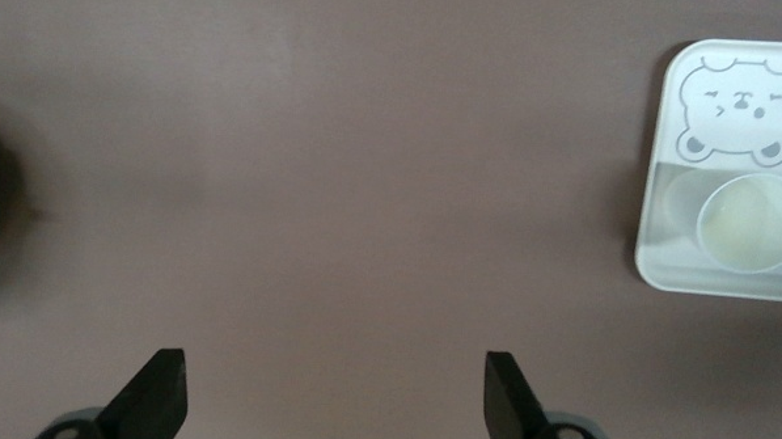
Up or down, in the image from the gripper's camera, to point the fingers at the cup seen at <727, 212>?
=> up
What lateral offset separates the cup seen at <727, 212> from the gripper's fingertips? Report lengths in cm. Digits only. Count right as positive.
=> 33.0
